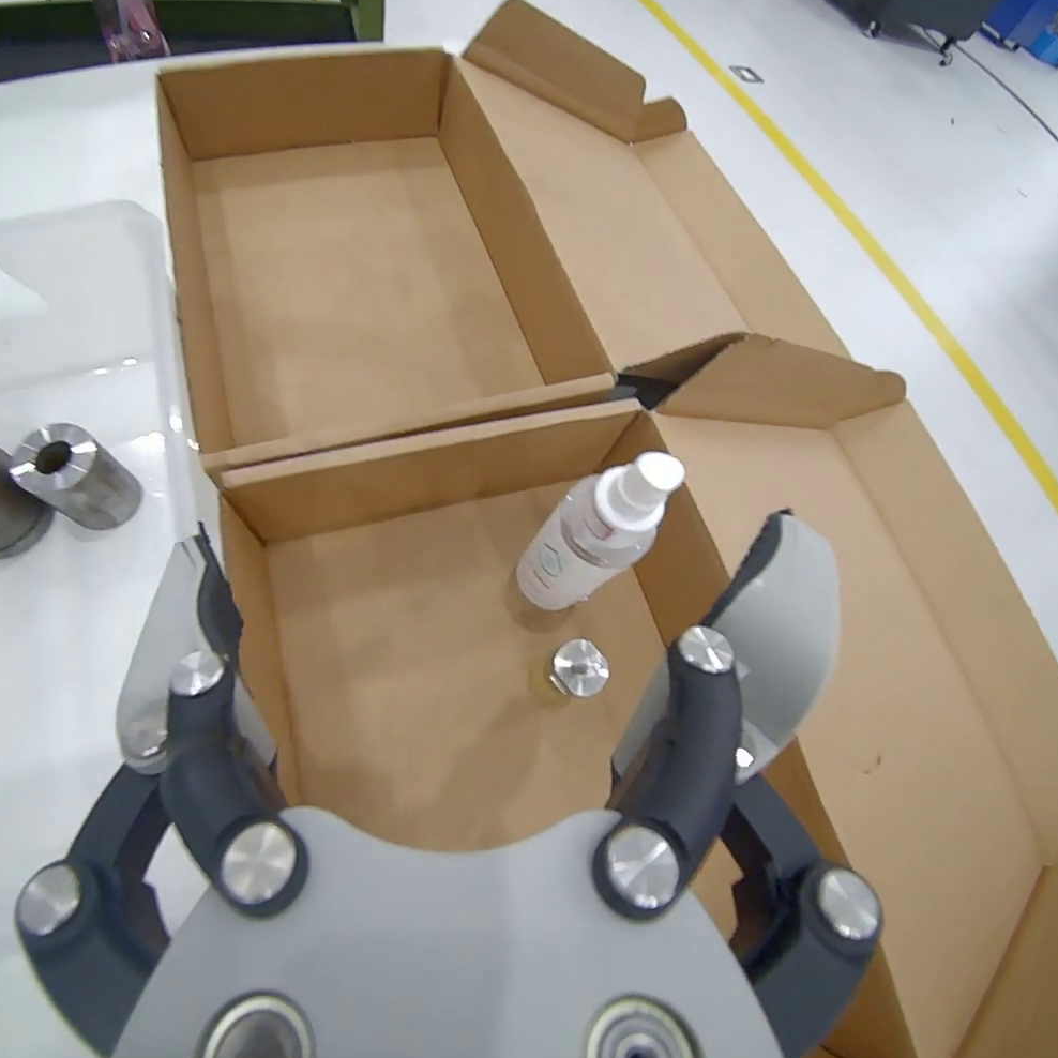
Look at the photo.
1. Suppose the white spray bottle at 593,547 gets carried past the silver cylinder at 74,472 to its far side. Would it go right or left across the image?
left
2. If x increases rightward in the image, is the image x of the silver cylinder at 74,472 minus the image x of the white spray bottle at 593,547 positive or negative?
negative
